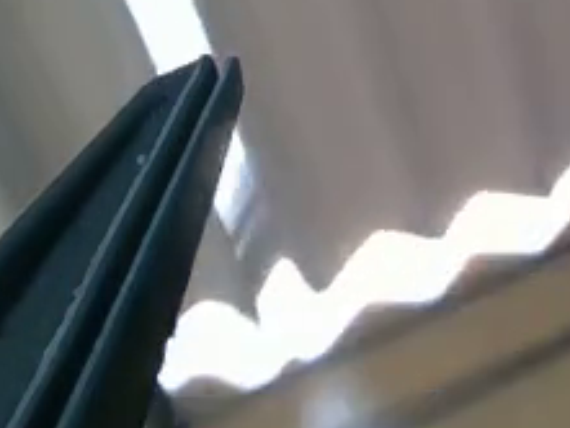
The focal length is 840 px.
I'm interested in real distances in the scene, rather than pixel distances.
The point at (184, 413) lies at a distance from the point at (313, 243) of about 0.27 m.
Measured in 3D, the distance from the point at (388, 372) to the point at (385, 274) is 0.17 m.
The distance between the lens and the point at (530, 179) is 1.22 m.
